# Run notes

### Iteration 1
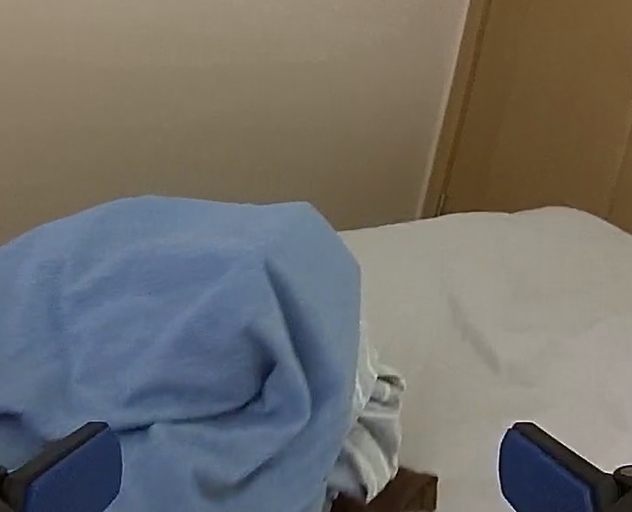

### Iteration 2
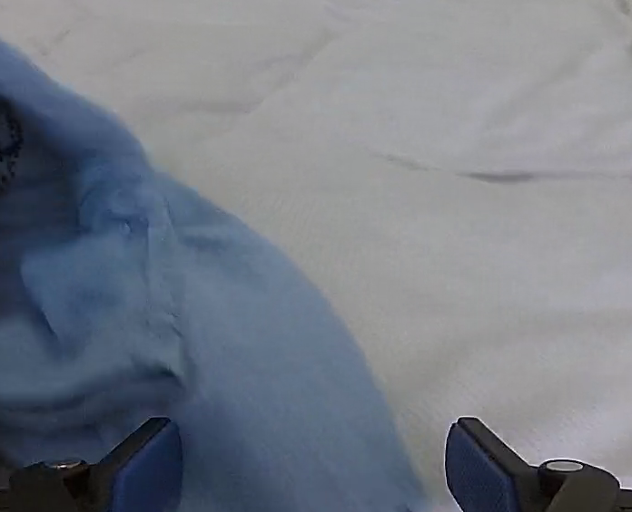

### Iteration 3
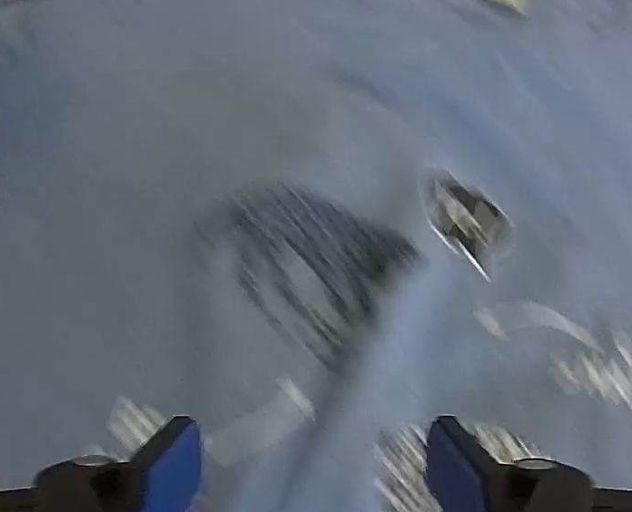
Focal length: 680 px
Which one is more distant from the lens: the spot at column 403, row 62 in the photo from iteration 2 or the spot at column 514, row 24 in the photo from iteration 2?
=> Comparing the spot at column 403, row 62 in the photo from iteration 2 with the spot at column 514, row 24 in the photo from iteration 2, the object at greater depth is the spot at column 514, row 24 in the photo from iteration 2.
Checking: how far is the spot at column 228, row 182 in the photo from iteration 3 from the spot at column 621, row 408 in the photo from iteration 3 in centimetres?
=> Measured point to point, the spot at column 228, row 182 in the photo from iteration 3 and the spot at column 621, row 408 in the photo from iteration 3 are 16.1 centimetres apart.
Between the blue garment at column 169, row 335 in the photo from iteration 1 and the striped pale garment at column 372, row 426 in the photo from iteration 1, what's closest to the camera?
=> Of the blue garment at column 169, row 335 in the photo from iteration 1 and the striped pale garment at column 372, row 426 in the photo from iteration 1, the shallower in depth is the blue garment.
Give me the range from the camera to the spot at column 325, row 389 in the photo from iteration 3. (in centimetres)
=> In camera coordinates, the spot at column 325, row 389 in the photo from iteration 3 has a depth of 20.6 centimetres.
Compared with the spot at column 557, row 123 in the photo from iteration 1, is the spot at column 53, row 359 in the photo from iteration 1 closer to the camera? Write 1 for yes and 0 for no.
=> 1
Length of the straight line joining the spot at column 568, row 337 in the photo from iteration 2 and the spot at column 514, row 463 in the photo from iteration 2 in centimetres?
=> A string stretched from the spot at column 568, row 337 in the photo from iteration 2 to the spot at column 514, row 463 in the photo from iteration 2 would measure 17.7 centimetres.
